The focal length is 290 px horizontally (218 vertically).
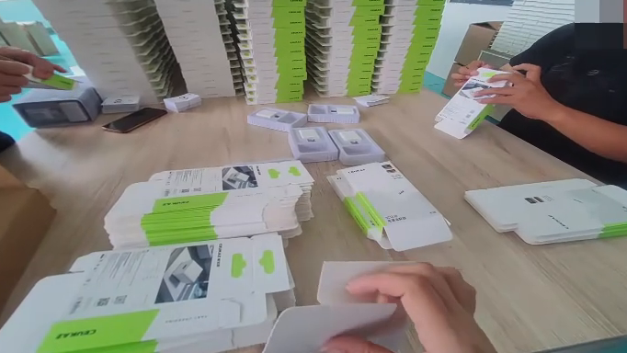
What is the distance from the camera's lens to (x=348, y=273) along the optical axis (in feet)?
0.709

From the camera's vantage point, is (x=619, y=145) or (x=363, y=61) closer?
(x=619, y=145)

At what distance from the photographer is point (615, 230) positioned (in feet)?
1.528

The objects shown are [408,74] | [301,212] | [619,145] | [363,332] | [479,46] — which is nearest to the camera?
[363,332]

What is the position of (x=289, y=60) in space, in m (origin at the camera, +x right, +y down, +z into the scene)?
(-0.067, -0.428, 0.732)

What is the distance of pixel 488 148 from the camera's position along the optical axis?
66.4 centimetres

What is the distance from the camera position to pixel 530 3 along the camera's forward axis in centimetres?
163.0

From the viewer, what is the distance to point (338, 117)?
2.478ft

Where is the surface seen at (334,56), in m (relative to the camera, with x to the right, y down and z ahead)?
(0.063, -0.475, 0.793)

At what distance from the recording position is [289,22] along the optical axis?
64.7 centimetres

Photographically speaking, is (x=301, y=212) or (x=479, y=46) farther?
(x=479, y=46)

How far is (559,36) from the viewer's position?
0.707 meters

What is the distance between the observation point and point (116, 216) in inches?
13.84

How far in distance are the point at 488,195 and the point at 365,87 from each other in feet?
1.917

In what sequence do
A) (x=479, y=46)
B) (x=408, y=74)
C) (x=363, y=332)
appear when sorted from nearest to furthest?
(x=363, y=332) → (x=408, y=74) → (x=479, y=46)

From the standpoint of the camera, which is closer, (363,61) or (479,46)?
(363,61)

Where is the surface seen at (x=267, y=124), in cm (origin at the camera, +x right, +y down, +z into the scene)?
(-11.7, -17.7, 70.5)

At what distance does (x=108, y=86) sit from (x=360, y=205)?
820 mm

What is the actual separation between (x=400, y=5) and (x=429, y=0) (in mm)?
77

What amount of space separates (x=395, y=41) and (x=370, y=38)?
8.3 cm

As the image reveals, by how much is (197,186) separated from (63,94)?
2.126 ft

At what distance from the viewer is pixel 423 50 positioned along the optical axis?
0.805 meters

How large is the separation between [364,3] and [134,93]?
73.6 cm
